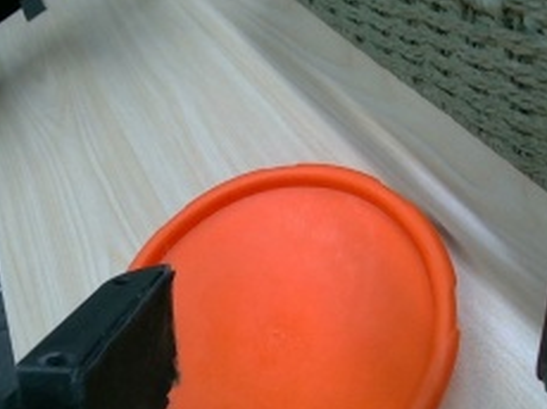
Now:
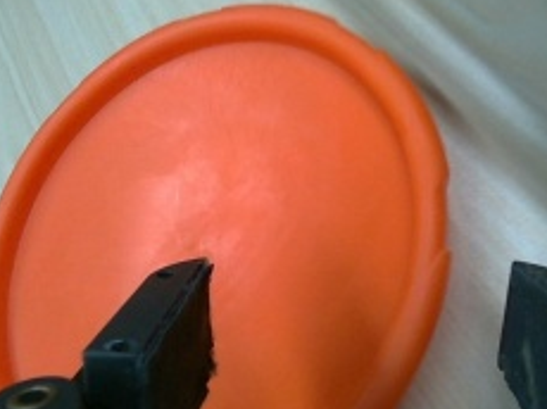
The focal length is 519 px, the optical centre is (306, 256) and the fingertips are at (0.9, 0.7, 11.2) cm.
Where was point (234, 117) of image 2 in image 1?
[300, 237]
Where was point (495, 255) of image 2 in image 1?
[489, 338]
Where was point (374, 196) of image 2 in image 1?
[406, 294]
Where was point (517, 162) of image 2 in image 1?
[498, 278]
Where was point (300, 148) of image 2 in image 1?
[350, 260]
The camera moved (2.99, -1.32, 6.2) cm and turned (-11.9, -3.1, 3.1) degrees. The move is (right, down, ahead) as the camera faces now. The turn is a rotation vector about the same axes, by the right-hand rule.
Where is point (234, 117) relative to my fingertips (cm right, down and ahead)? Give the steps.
In image 1: (300, 237)
Lens distortion: small
Without the rotation = (300, 237) rotated by (11.9, 3.1, -3.1) degrees = (324, 126)
Parallax in x = 324 - 234 = 90 px
Pixels from centre = 324 - 306 = 18 px
Depth = (focal length × move right - pixels from centre × move ahead) / parallax = (519 × 2.99 - 18 × 6.2) / 90 = (1551.81 - 111.6) / 90 = 1440.21 / 90 = 16.0 cm
Right of the camera = (x - centre x) × depth / focal length = (234 - 306) × 16.0 / 519 = -2.2 cm
Down from the camera = (y - centre y) × depth / focal length = (117 - 256) × 16.0 / 519 = -4.3 cm
Offset = (right, down, depth) - fingertips = (-2.2, -4.3, 16.0) - (0.9, 0.7, 11.2) = (-3.1, -5.0, 4.8) cm
Between the fingers? no
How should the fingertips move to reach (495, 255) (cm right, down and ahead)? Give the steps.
In image 1: (489, 338)
Lens distortion: small
Without the rotation = (489, 338) rotated by (11.9, 3.1, -3.1) degrees = (521, 219)
Parallax in y = 219 - 255 = -36 px
Pixels from centre = 219 - 256 = -37 px
Depth = (focal length × move down - pixels from centre × move ahead) / parallax = (519 × (-1.32) - (-37) × 6.2) / (-36) = (-685.08 - (-229.4)) / (-36) = -455.68 / (-36) = 12.7 cm
Right of the camera = (x - centre x) × depth / focal length = (495 - 306) × 12.7 / 519 = 4.6 cm
Down from the camera = (y - centre y) × depth / focal length = (255 - 256) × 12.7 / 519 = 0.0 cm
Offset = (right, down, depth) - fingertips = (4.6, 0.0, 12.7) - (0.9, 0.7, 11.2) = (3.7, -0.7, 1.5) cm
Between the fingers? no
